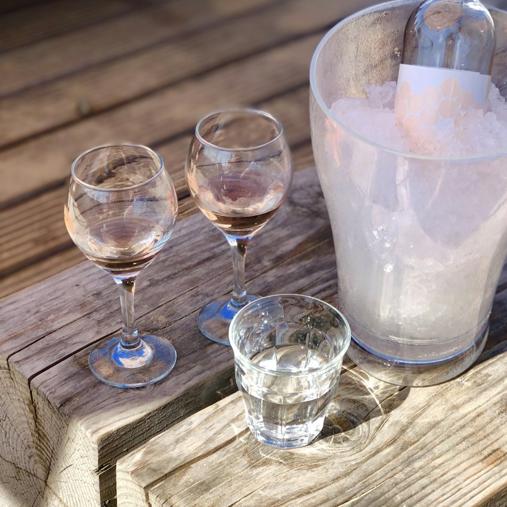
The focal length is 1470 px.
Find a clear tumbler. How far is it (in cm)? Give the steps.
Location: (288, 366)
Edges: (283, 447), (292, 294)
Size in pixels = sqrt((292 - 283)**2 + (447 - 294)**2) = 153 px
Actual size ~ 10.8 cm
Distance = focal length * actual size / size in pixels = 1470 * 10.8 / 153 = 103.8 cm
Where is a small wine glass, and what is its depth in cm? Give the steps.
Location: (123, 247)
Edges: (116, 146), (134, 386)
Size in pixels = sqrt((134 - 116)**2 + (386 - 146)**2) = 241 px
Actual size ~ 17.1 cm
Distance = focal length * actual size / size in pixels = 1470 * 17.1 / 241 = 104.3 cm
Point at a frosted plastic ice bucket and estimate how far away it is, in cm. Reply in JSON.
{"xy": [424, 200], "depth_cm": 98.5}
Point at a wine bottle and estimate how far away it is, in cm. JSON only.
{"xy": [450, 29], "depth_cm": 107.9}
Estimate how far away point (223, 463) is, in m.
1.01
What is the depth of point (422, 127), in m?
1.03
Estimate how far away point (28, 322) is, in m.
1.12
